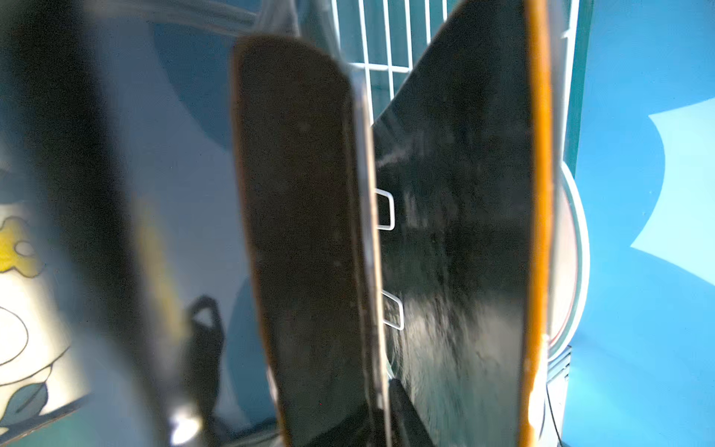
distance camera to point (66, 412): 7 in
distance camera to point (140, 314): 7 in
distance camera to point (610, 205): 19 in
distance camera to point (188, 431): 9 in
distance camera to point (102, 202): 7 in
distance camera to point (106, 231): 7 in
